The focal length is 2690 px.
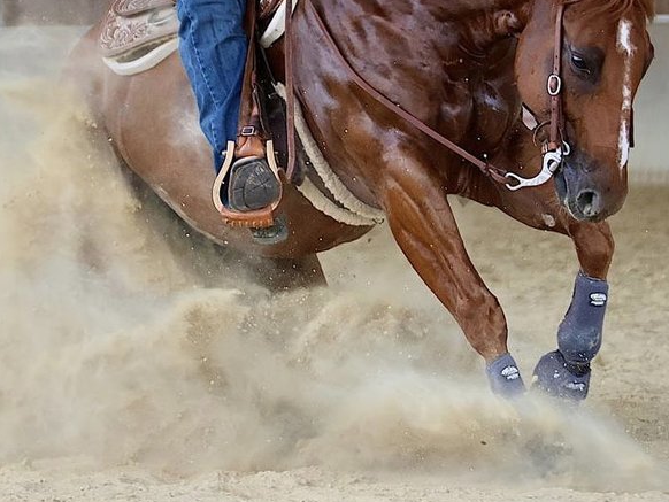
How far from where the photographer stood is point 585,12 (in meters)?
6.01

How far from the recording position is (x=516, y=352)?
33.1 feet

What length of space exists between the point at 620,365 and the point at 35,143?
2.51m

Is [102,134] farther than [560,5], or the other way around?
[102,134]

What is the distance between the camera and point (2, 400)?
7.75m

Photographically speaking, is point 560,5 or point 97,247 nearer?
point 560,5

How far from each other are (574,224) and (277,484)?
1019 millimetres

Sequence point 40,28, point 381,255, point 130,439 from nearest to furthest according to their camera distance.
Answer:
1. point 130,439
2. point 40,28
3. point 381,255

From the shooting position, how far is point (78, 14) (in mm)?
25686

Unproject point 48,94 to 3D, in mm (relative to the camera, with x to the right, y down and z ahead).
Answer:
(-916, -501, 8596)

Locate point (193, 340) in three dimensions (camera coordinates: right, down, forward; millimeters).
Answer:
(-409, 260, 7806)

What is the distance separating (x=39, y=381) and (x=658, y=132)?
13.2 meters

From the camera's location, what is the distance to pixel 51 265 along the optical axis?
8.31m

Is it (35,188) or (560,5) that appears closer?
(560,5)

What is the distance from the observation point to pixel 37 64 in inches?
377

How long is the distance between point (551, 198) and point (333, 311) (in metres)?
1.81

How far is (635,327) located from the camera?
11.2m

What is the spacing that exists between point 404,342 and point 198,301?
925 millimetres

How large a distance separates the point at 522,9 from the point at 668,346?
4343 mm

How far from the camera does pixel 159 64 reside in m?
7.85

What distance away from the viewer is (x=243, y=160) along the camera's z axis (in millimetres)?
6787

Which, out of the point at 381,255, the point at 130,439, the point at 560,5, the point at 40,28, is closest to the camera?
the point at 560,5

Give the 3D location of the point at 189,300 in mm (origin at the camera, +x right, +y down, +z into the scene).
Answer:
(-424, 144, 7838)
